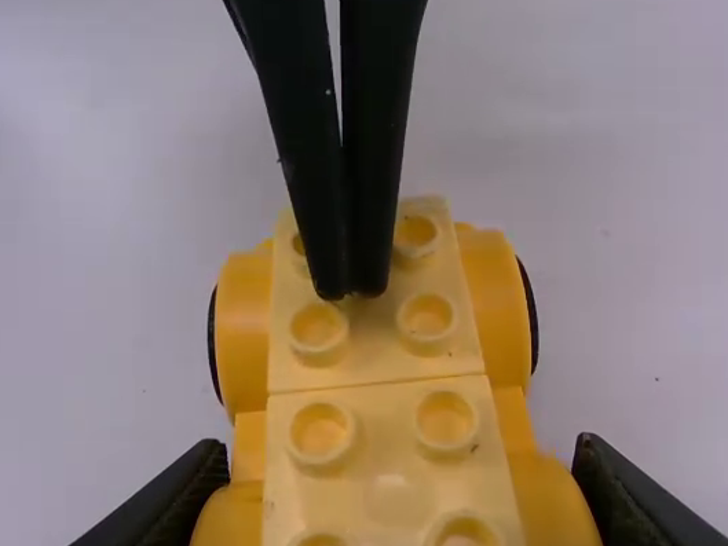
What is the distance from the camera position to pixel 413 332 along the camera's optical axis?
0.080 m

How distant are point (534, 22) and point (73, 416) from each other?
0.204m

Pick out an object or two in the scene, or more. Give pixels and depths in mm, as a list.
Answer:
- pale block [373, 345]: 79 mm

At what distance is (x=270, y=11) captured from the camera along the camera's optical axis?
0.187 ft

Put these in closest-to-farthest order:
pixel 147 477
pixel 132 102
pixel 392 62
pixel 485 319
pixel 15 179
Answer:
pixel 392 62 < pixel 485 319 < pixel 147 477 < pixel 15 179 < pixel 132 102

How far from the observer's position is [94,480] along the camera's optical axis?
112mm

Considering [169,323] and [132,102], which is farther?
[132,102]

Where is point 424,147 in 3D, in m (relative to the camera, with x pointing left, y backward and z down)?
(-0.019, -0.167, -0.039)

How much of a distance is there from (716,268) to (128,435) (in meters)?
0.145

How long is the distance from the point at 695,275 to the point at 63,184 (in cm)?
18.0

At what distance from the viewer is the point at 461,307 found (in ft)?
0.267

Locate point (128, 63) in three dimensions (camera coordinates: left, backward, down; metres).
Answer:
(0.088, -0.207, -0.079)

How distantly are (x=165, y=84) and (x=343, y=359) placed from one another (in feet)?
0.521

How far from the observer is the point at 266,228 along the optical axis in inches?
5.92

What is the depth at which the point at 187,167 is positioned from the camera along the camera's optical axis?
0.169m

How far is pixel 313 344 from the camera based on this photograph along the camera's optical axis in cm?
8.0

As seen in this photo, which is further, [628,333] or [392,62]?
[628,333]

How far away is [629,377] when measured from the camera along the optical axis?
0.380 ft
